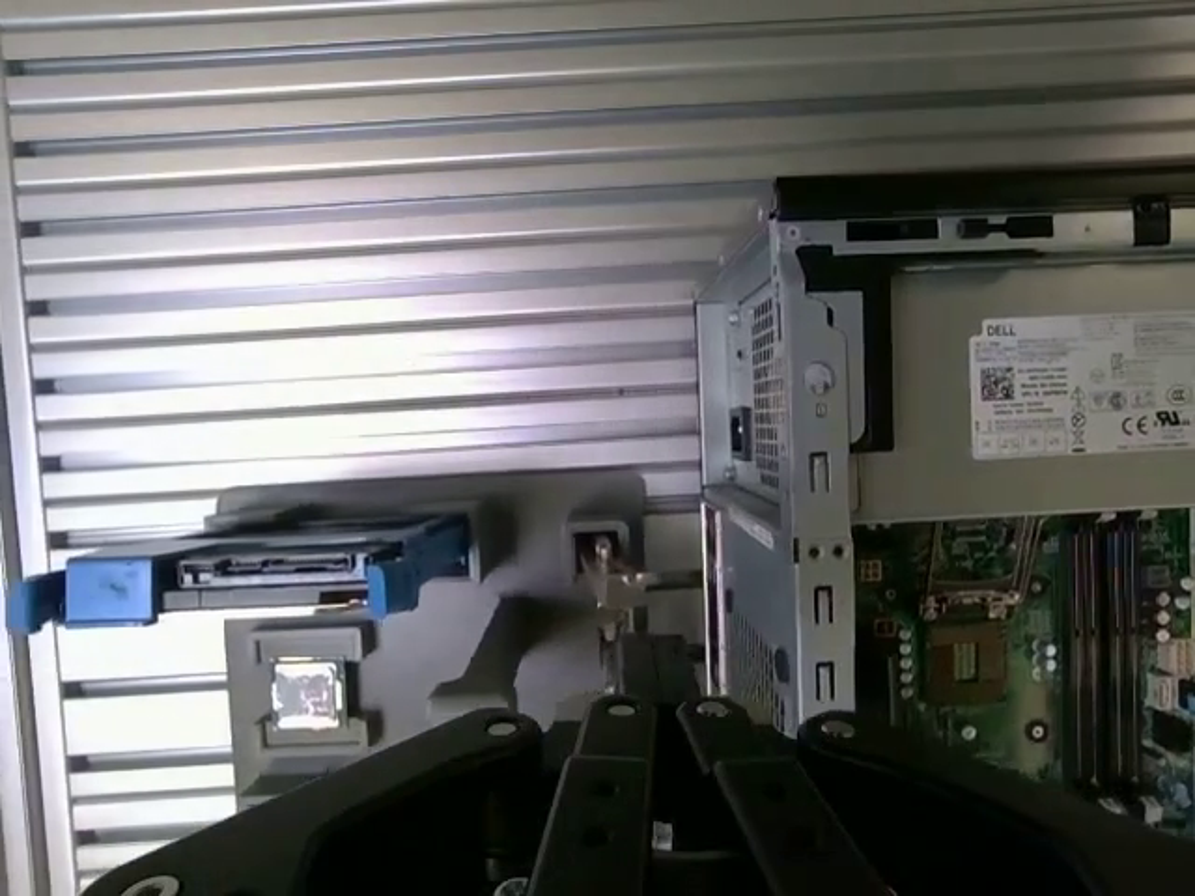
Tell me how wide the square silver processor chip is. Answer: 0.036 m
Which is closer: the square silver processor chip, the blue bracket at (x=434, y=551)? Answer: The blue bracket
